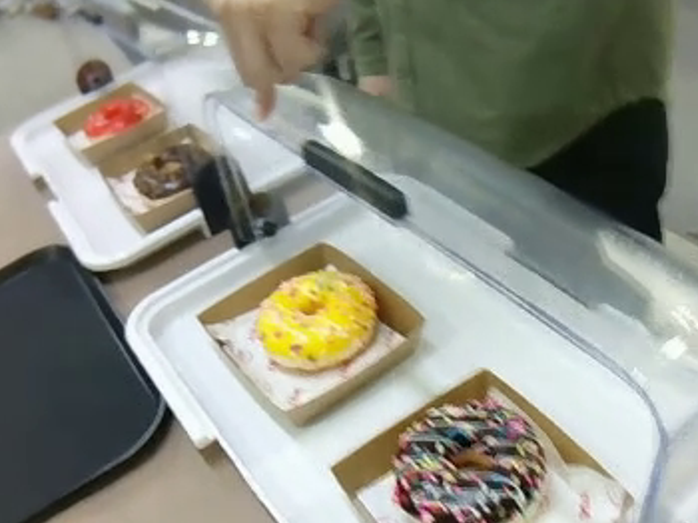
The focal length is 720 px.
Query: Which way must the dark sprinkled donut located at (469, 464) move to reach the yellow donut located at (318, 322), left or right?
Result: Left
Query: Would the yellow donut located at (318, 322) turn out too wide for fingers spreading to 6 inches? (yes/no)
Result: No
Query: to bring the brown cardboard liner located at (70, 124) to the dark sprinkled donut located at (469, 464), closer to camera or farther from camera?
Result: Closer
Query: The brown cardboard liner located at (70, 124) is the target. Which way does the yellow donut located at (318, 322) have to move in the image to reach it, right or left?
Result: Left
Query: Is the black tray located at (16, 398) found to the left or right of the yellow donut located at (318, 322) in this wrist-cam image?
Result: Left
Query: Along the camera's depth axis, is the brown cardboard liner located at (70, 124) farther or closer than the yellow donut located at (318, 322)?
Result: Farther
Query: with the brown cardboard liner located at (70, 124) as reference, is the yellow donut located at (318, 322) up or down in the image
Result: Down
